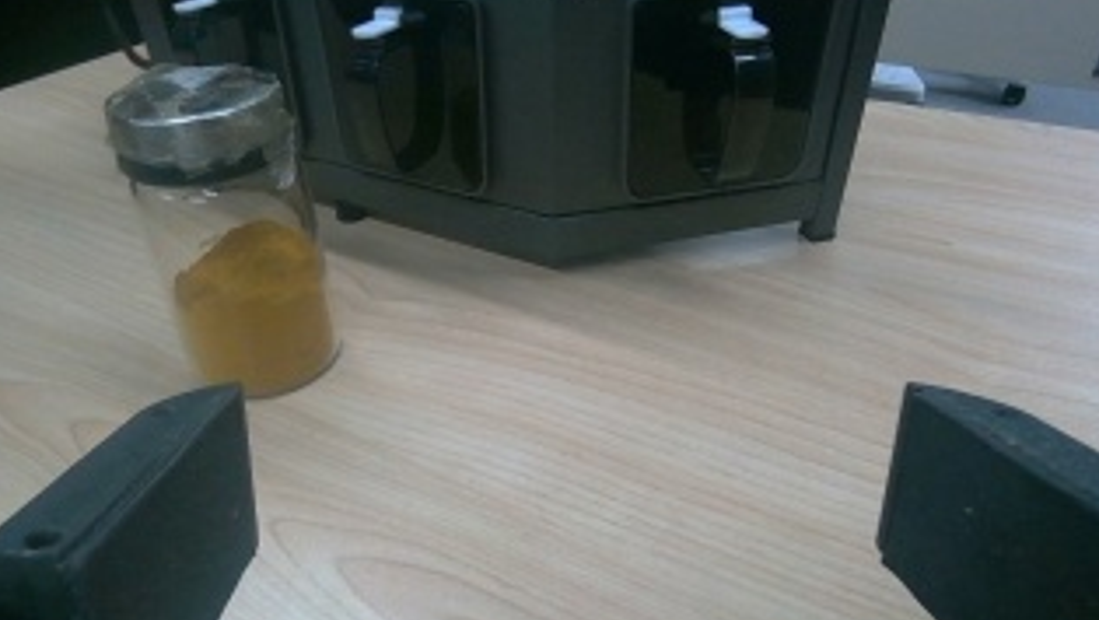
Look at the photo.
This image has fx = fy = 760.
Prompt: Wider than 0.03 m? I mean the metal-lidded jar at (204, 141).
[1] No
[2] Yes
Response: [2]

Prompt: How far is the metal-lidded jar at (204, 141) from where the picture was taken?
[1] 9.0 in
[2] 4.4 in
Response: [1]

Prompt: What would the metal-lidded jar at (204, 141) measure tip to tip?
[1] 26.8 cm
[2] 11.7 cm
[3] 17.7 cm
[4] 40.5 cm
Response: [2]

